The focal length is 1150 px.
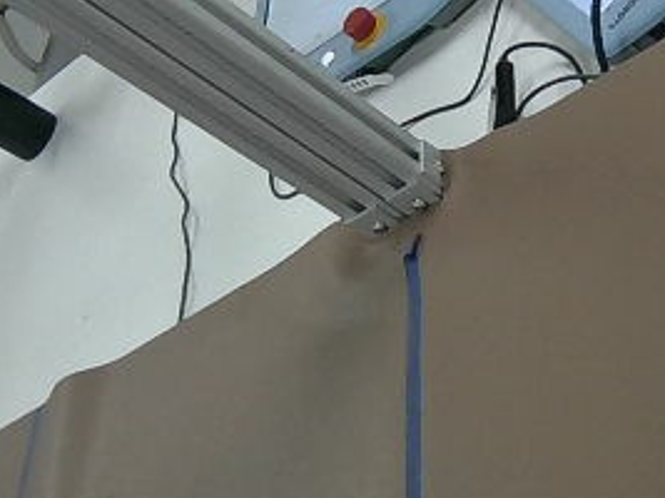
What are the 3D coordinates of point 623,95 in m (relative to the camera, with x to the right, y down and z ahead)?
(0.156, -0.082, 0.603)

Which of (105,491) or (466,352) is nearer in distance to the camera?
(466,352)

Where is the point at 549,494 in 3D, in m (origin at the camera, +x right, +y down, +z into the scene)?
(0.099, 0.112, 0.523)

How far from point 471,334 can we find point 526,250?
5.4cm

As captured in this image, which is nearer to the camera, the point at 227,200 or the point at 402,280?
the point at 402,280

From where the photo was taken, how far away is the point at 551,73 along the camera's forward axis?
0.82 metres

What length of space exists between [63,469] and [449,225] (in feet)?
1.21

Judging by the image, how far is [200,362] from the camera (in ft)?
2.62

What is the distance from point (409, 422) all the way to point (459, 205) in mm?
130

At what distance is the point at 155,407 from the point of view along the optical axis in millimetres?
816

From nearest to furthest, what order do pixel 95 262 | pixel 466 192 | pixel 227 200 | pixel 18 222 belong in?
pixel 466 192 → pixel 227 200 → pixel 95 262 → pixel 18 222

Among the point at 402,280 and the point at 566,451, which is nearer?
the point at 566,451

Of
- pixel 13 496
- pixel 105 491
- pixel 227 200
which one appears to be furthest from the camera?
pixel 227 200

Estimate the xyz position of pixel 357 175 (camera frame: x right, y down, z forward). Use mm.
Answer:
(14, -42, 662)

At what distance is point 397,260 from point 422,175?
56mm

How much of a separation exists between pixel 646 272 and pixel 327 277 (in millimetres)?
247

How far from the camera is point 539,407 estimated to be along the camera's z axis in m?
0.55

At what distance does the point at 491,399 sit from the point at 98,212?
81.5 cm

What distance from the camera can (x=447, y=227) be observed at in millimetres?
665

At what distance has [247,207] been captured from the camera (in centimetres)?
107.4

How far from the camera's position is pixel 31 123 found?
1.52m

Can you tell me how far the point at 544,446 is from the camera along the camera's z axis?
0.54 meters

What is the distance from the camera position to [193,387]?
0.79m
